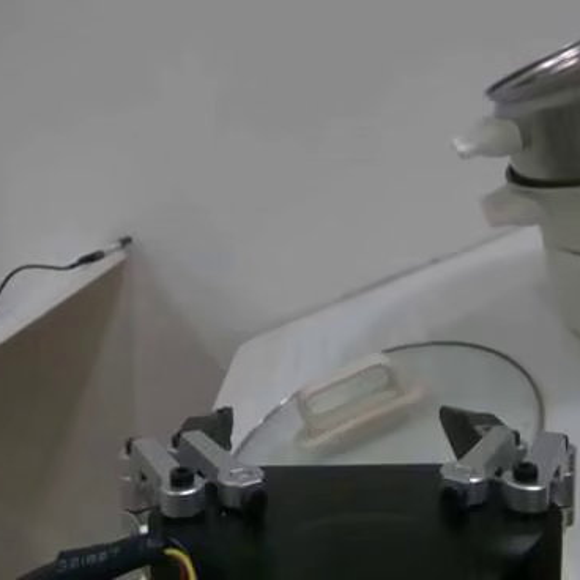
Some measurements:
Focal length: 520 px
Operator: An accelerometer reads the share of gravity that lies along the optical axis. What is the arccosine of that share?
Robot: roughly 74 deg
